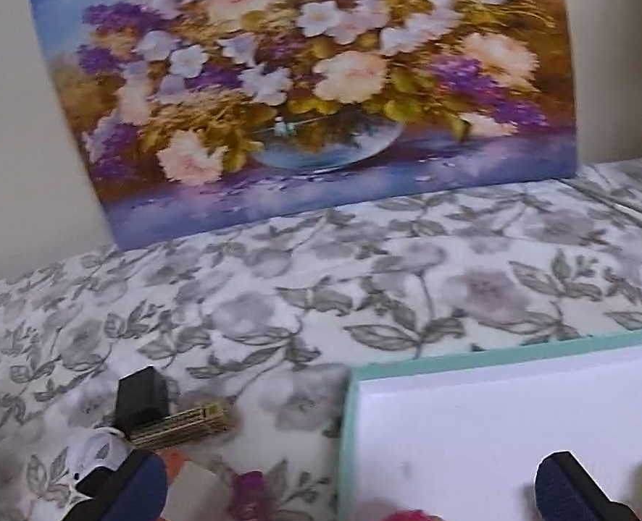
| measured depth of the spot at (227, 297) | 16 inches |
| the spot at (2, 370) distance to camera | 17 inches |
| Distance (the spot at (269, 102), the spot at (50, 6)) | 12 inches |
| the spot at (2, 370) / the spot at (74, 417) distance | 8 inches |
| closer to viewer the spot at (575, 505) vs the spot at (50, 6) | the spot at (575, 505) |
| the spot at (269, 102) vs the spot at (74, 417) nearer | the spot at (74, 417) |
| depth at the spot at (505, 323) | 12 inches |
